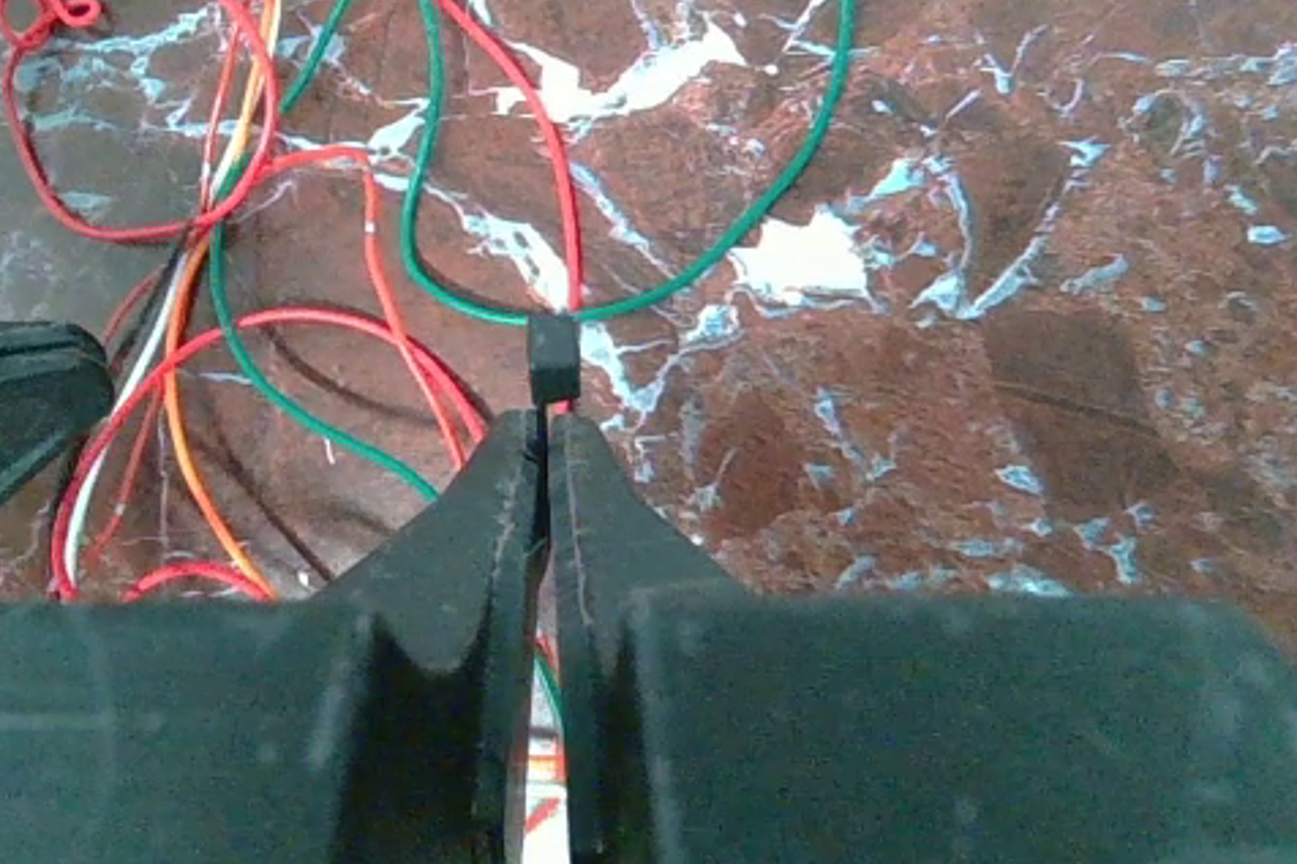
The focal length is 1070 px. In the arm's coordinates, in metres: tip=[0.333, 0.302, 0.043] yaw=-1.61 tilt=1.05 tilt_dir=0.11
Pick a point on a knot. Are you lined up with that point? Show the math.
Knot: at (53, 12)
Spot straight below the gripper: (568, 441)
Gap right in the picture: about -0.104 m
Gap up in the picture: about 0.085 m
Picture right, in the arm's axes = (cos(yaw), sin(yaw)) = (cos(-1.61), sin(-1.61)) = (-0.039, -0.999)
Picture up, in the arm's axes = (-sin(yaw), cos(yaw)) = (0.999, -0.039)
Move = gap right * picture right + gap up * picture up = -0.104 * (-0.039, -0.999) + 0.085 * (0.999, -0.039) = (0.089, 0.101) m
Target = tip + move = (0.333, 0.302) + (0.089, 0.101) = (0.422, 0.403) m
Distance to move = sqrt(0.089^2 + 0.101^2) = 0.135 m
Lined up (within 0.02 m)? 0.135 >= 0.02, so no
